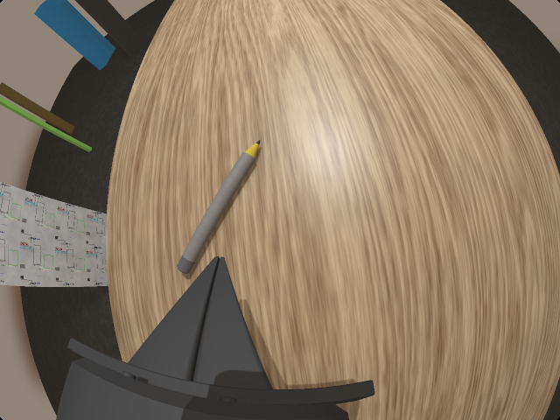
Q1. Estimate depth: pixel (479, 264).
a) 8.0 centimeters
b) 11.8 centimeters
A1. b) 11.8 centimeters

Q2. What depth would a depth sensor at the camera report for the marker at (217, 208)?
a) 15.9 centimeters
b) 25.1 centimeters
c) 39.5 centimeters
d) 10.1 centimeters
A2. a) 15.9 centimeters

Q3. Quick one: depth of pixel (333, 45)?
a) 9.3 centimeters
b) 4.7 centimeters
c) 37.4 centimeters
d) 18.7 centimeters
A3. d) 18.7 centimeters

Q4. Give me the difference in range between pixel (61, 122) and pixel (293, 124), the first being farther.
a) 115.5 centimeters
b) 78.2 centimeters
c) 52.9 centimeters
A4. a) 115.5 centimeters

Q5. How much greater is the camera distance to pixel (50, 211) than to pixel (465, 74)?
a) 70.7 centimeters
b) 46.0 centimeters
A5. b) 46.0 centimeters

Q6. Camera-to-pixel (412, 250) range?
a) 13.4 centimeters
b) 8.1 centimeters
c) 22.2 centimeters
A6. a) 13.4 centimeters

